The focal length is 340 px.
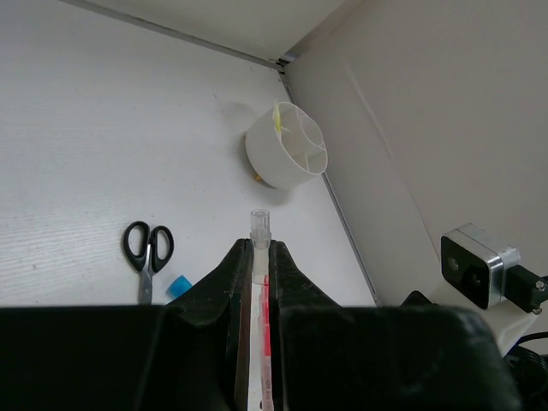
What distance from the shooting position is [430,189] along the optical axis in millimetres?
741

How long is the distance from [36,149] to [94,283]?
6.38 inches

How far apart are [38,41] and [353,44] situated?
2.130ft

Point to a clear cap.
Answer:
(259,224)

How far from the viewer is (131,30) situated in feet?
1.751

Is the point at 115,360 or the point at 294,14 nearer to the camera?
the point at 115,360

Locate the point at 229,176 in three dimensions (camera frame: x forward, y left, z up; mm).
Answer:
(575, 80, 57)

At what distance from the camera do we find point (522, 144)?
627 mm

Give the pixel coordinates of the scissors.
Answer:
(147, 248)

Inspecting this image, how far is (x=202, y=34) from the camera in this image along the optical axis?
2.191 ft

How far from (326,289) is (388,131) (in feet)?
1.301

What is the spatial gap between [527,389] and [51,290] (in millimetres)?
405

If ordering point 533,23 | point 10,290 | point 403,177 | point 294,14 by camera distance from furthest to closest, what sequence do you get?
point 403,177 > point 294,14 > point 533,23 > point 10,290

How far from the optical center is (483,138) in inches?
26.19

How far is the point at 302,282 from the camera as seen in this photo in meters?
0.095

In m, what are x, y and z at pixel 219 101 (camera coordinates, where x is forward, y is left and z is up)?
(0.630, 0.107, 0.205)

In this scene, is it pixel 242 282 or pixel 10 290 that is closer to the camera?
pixel 242 282

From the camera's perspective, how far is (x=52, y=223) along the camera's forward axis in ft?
1.151

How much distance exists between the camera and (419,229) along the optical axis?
76.6 cm
